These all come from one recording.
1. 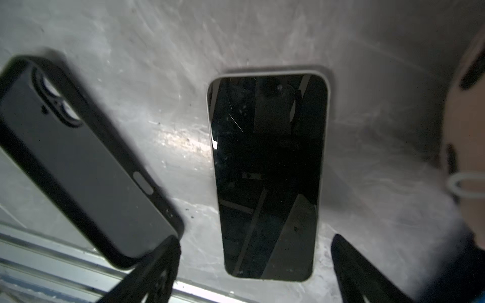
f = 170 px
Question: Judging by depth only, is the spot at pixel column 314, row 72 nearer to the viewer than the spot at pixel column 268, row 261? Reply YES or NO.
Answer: YES

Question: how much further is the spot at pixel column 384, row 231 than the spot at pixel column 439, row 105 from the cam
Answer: 2.6 cm

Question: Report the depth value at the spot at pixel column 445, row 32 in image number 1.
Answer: 8.7 cm

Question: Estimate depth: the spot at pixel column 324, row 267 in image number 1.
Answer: 13.6 cm

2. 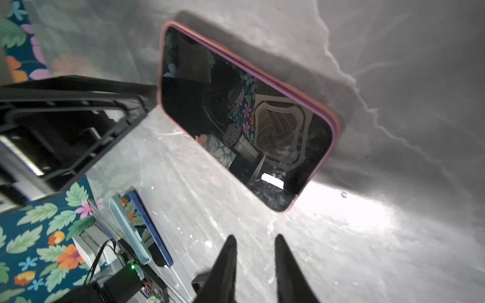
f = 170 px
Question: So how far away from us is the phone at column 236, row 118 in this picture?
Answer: 11.8 cm

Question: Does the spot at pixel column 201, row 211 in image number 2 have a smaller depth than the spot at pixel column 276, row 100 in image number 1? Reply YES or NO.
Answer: NO

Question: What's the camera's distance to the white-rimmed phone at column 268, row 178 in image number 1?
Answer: 11.5 cm

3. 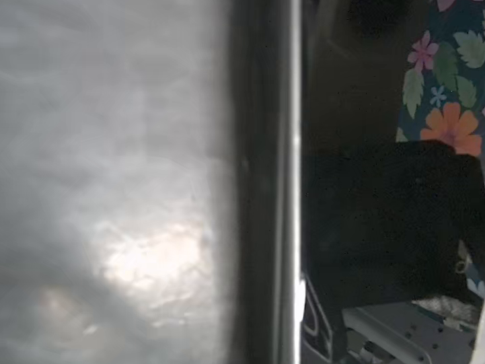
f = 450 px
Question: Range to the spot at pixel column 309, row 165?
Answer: 8.5 cm

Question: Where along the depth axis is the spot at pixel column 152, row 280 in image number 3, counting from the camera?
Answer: 7.9 cm

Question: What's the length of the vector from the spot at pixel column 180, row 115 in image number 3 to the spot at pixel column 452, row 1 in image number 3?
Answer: 5.8 cm

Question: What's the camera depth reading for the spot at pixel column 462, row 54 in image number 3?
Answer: 9.3 cm

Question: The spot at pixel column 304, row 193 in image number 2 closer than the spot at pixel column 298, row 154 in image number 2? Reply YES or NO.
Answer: NO

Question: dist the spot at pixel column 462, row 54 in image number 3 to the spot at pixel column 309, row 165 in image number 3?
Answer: 4.0 cm

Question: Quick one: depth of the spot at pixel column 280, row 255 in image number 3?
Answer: 8.6 cm

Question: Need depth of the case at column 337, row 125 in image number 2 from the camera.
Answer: 9.5 cm

